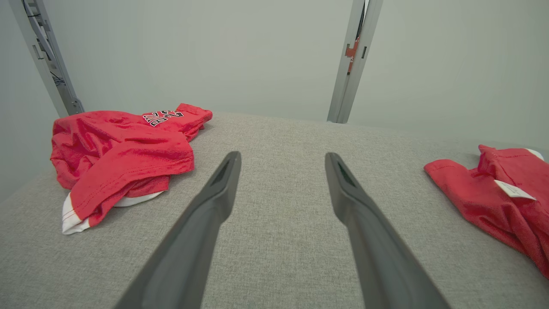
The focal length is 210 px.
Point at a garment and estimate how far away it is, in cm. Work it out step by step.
Position in the image: (119, 152)
Edge pixels: (57, 176), (193, 154)
Size in pixels = √((193 − 57)² + (176 − 154)²) = 138 px
Actual size ≈ 15.2 cm
Depth = focal length × actual size / size in pixels = 210 × 15.2 / 138 = 23.1 cm
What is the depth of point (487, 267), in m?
0.193
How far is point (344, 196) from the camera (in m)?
0.077
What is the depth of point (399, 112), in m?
0.734
